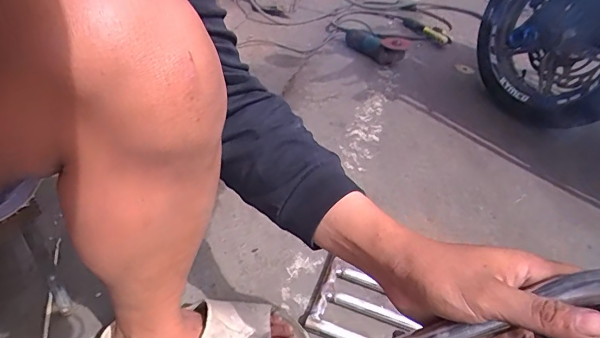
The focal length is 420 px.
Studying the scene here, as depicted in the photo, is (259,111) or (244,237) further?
(244,237)

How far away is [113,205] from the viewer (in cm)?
29.2

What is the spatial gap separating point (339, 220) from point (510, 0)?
111.6 centimetres

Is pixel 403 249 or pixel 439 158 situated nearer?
pixel 403 249

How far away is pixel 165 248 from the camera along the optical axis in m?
0.365

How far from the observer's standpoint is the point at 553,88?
1.283m

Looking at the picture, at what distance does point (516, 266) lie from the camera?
286 mm

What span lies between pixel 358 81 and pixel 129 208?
111.9cm

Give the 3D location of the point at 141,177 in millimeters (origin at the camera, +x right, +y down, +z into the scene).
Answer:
(-103, 6, 276)

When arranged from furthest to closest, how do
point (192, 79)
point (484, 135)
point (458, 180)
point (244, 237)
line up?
point (484, 135) → point (458, 180) → point (244, 237) → point (192, 79)

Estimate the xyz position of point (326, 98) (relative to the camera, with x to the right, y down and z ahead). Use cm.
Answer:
(7.7, -20.3, 122.3)

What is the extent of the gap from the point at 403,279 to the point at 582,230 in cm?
83.4

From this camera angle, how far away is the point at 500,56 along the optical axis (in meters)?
1.211

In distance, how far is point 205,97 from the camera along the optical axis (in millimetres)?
256

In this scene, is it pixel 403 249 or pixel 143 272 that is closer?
pixel 403 249

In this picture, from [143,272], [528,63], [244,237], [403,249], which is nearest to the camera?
[403,249]

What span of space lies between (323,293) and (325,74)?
0.762 metres

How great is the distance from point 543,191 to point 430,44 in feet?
2.525

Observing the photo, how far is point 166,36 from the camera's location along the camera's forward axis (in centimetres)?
22.7

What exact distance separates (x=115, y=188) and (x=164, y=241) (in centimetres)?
8.7

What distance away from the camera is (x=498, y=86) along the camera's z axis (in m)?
1.282

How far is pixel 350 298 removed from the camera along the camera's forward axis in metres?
0.681

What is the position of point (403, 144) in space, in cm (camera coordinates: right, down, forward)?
(25.2, -6.0, 102.8)
